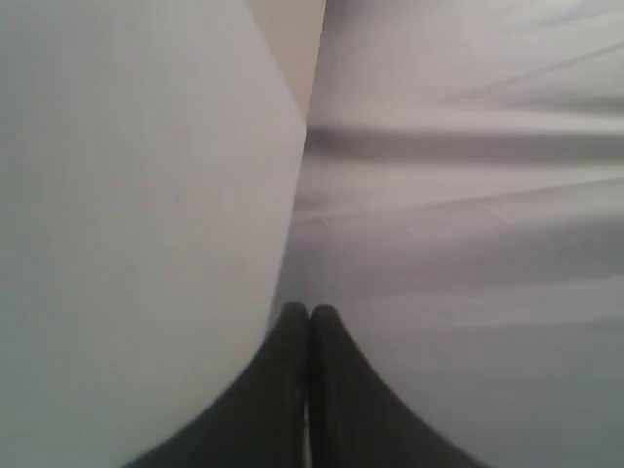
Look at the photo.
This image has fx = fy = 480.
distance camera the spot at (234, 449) Its depth is about 6.1 cm.
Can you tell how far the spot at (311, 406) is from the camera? Depth: 9.9 cm.
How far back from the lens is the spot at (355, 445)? That's 6.3 cm.
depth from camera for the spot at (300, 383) Looks like 8.5 cm.
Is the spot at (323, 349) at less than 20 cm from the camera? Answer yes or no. yes
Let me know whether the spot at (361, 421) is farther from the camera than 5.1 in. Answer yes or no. no
